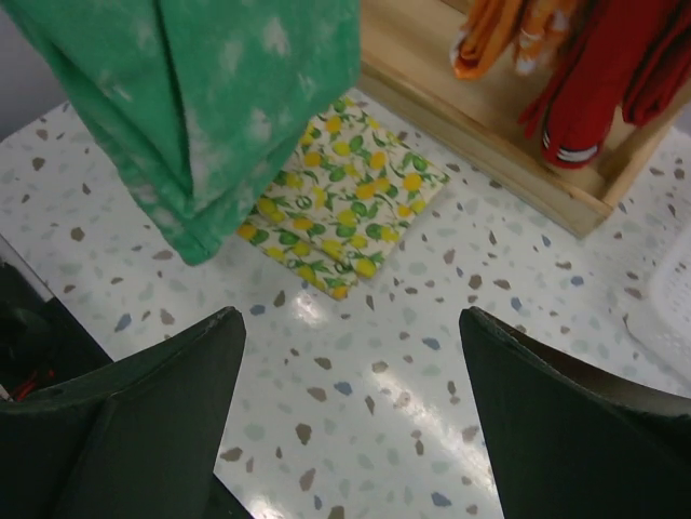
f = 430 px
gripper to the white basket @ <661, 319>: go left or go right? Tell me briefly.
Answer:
Right, that's it.
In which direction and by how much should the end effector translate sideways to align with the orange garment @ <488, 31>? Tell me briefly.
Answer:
126 mm right, more or less.
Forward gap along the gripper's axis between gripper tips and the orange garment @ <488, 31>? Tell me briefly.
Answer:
Something like 336 mm.
